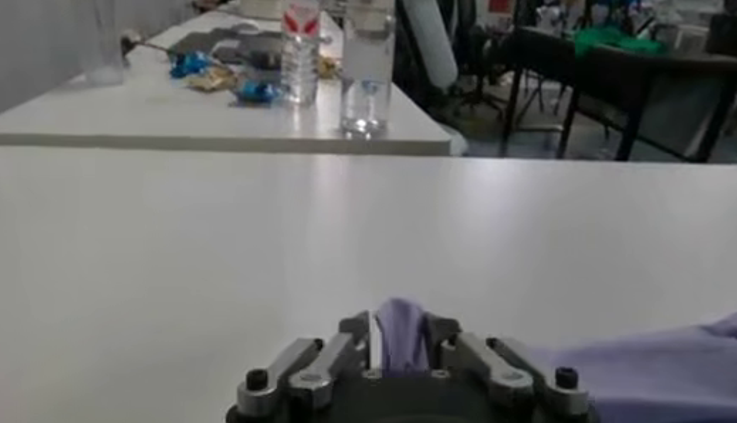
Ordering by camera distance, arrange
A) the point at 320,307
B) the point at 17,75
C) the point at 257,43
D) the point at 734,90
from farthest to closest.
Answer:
the point at 734,90 → the point at 17,75 → the point at 257,43 → the point at 320,307

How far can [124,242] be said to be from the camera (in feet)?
1.160

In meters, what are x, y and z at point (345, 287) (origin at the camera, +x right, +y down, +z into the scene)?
(-0.016, 0.052, 0.323)

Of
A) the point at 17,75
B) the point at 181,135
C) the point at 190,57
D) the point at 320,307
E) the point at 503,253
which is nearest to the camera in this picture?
the point at 320,307

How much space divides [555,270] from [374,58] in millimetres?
370

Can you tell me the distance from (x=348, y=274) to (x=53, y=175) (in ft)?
1.046

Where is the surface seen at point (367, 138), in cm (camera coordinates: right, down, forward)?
(-0.2, -9.6, 61.6)

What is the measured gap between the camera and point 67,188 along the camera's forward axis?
425 millimetres

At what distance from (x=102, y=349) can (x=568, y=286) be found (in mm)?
308

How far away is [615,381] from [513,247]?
5.71 inches

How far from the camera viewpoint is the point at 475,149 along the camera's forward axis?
3105mm

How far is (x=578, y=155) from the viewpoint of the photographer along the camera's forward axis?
10.420 feet

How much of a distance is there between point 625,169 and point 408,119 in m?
0.304

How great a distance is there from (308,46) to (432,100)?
171.7 cm

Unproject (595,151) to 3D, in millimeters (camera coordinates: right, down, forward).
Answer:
(1602, -424, 3289)

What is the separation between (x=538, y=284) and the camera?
34.4 cm

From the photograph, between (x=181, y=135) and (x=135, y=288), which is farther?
(x=181, y=135)

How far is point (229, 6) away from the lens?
2.419 meters

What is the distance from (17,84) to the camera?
1.861m

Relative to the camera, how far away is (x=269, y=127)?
62.9 cm

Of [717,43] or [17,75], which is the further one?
[717,43]

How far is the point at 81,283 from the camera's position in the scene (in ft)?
1.001
